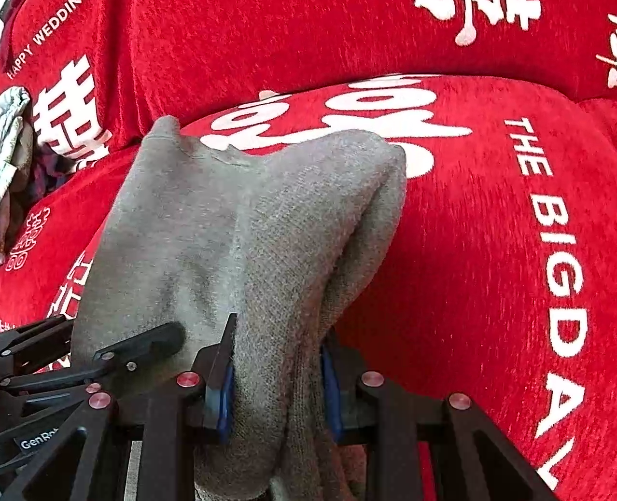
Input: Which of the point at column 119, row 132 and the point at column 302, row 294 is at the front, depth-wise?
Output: The point at column 302, row 294.
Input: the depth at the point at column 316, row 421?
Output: 85 millimeters.
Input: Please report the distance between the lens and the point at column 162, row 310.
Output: 149 millimeters.
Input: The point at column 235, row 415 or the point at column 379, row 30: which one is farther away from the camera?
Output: The point at column 379, row 30.
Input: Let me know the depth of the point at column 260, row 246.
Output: 101 millimeters.
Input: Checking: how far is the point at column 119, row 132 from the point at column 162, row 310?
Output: 567 millimeters.
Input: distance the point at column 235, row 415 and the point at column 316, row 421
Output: 26 millimeters.
